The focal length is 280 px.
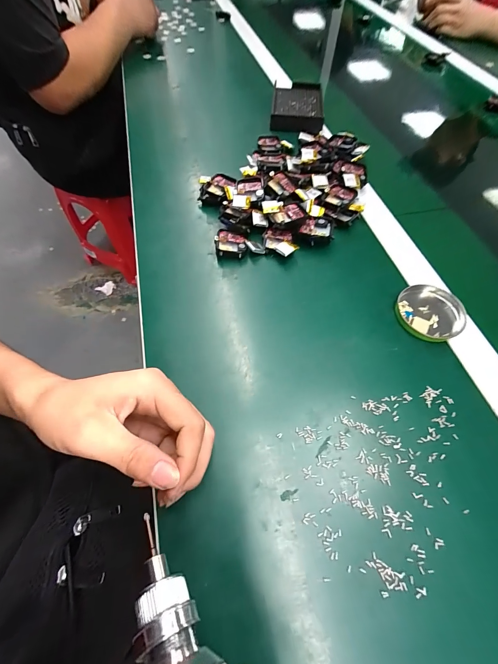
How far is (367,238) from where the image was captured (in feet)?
1.182

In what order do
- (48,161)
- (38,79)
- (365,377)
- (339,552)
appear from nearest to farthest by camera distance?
1. (339,552)
2. (365,377)
3. (38,79)
4. (48,161)

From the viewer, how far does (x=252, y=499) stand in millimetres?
220

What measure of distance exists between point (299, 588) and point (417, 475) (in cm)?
12.1

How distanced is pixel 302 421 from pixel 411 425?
0.094 metres

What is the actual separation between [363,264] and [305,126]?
31.2cm

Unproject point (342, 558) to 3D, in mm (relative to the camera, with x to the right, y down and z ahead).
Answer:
(66, 160, 200)

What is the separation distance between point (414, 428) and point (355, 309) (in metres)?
0.131

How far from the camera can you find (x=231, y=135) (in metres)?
0.795

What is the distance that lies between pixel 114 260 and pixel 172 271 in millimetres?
944

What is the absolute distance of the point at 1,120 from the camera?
24.39 inches

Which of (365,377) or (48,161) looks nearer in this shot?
(365,377)

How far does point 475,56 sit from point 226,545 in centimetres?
130.7

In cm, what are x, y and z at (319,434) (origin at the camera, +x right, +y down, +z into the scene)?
(6.0, 8.7, 24.2)

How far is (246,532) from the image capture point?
0.685ft

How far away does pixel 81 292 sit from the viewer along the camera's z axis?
1.190 metres

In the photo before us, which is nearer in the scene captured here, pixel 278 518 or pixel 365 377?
pixel 278 518

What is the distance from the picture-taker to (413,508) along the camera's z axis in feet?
0.706

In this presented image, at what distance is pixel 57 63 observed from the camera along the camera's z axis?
0.503m

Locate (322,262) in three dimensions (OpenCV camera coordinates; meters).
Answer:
(0.089, -0.085, 0.345)

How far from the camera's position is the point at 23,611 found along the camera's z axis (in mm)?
227

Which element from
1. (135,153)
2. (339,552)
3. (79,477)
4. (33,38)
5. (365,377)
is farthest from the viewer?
(135,153)

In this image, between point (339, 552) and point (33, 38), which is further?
point (33, 38)
